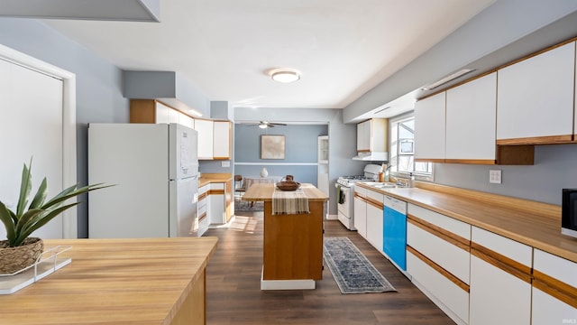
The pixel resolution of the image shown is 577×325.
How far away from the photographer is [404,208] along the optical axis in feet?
8.86

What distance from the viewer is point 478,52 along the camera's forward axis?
6.07 feet

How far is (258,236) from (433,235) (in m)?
2.74

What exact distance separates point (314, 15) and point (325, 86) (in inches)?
71.8

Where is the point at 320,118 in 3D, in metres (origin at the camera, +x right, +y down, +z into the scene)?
(0.68, -0.93, 5.38)

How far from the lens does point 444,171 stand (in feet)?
10.1

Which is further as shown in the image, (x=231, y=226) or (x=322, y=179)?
(x=322, y=179)

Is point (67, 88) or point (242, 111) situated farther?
point (242, 111)

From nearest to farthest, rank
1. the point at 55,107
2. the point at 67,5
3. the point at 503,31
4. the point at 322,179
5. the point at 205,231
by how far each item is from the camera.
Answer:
the point at 67,5, the point at 503,31, the point at 55,107, the point at 205,231, the point at 322,179

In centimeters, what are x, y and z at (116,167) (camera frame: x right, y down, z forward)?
(-178, 5, 261)

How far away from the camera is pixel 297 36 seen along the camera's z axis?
7.36 feet

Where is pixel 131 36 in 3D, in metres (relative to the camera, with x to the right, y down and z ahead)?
(-1.44, -1.15, 2.30)

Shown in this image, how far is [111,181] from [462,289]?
10.9ft

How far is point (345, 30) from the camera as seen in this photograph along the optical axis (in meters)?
2.13

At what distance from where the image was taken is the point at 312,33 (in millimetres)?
2197

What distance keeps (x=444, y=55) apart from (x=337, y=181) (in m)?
3.31

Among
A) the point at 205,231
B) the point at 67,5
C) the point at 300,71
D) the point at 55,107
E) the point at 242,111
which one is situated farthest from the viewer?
the point at 242,111

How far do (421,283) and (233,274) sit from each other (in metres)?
1.96

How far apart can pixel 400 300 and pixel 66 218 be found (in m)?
3.26

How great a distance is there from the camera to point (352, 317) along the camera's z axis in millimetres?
2127

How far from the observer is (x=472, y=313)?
70.4 inches

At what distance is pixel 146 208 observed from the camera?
105 inches

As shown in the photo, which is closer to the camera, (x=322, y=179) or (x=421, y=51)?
(x=421, y=51)
